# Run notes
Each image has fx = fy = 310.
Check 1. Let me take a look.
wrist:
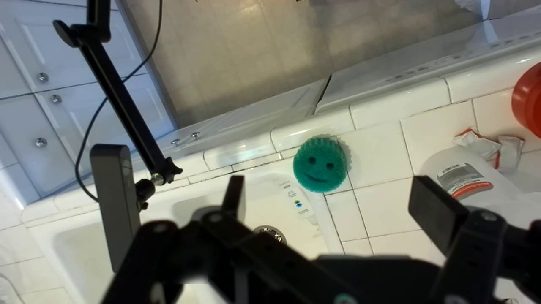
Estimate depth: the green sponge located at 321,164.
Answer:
55.6 centimetres
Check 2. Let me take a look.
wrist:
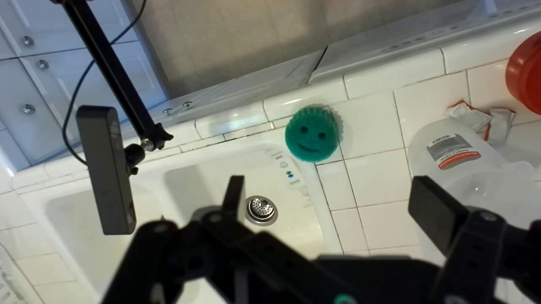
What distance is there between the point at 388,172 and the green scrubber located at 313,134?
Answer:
16.9 centimetres
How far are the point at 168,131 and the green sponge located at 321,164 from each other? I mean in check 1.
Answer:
120.5 centimetres
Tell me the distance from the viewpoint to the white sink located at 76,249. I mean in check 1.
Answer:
93.5 centimetres
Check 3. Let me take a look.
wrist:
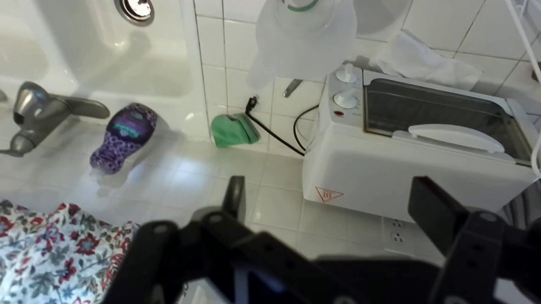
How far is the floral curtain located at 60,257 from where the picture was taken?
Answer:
54.9 centimetres
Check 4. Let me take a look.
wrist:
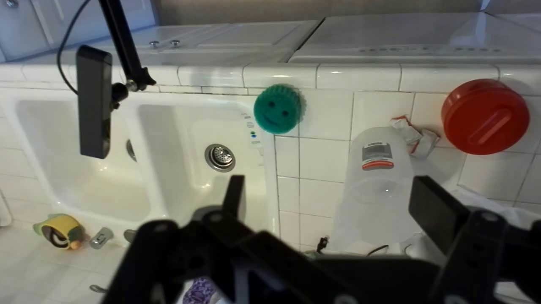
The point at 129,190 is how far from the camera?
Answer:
116.7 centimetres
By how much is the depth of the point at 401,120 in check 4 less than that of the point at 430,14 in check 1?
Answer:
65.8 centimetres
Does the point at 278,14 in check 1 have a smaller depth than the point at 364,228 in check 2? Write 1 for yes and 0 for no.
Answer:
0
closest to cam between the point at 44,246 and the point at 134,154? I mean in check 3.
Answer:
the point at 44,246
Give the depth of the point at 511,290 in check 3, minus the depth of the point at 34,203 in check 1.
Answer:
-18.3 centimetres
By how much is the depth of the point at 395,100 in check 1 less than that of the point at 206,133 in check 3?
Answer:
34.5 centimetres
